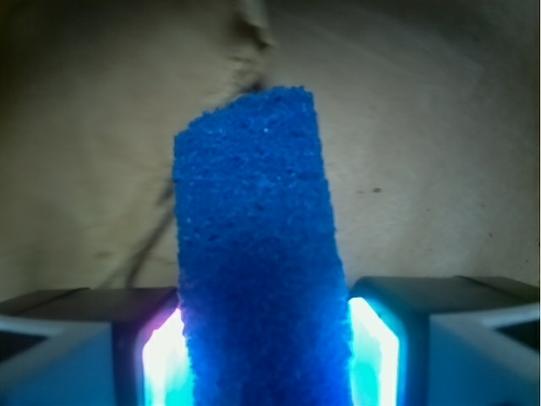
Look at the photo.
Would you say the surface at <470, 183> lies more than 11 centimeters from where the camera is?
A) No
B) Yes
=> A
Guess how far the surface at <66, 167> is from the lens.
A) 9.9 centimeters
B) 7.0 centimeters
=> B
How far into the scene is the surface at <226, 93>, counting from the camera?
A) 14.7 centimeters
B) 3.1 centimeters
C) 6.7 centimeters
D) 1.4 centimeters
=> C
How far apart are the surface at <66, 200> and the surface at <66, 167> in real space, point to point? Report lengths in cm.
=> 0.9 centimeters
